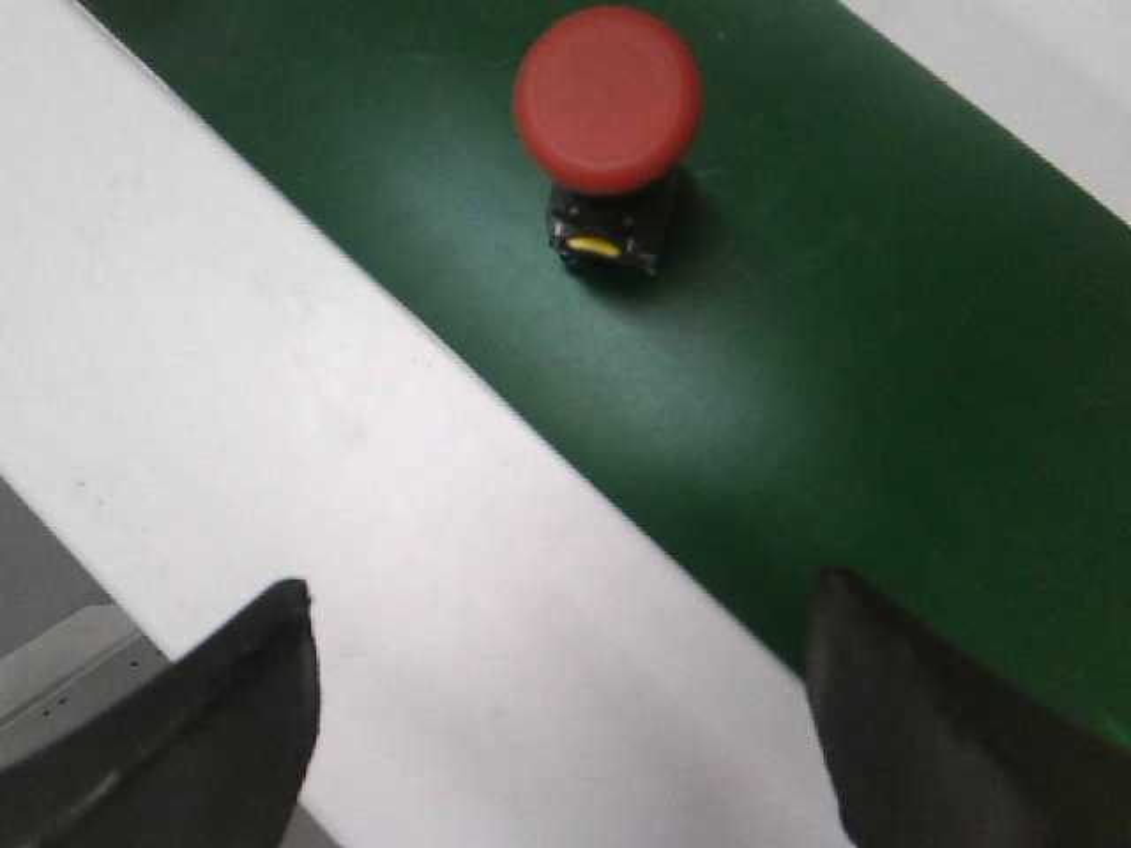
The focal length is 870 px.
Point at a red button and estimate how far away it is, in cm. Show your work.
Location: (607, 89)
Edges: (542, 166), (674, 33)
Span in the image = √((674 - 542)² + (166 - 33)²) = 187 px
Actual span ≈ 3.8 cm
Depth = focal length × actual span / span in the image = 870 × 3.8 / 187 = 17.7 cm
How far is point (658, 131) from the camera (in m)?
0.177
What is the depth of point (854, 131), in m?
0.246
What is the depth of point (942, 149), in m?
0.243
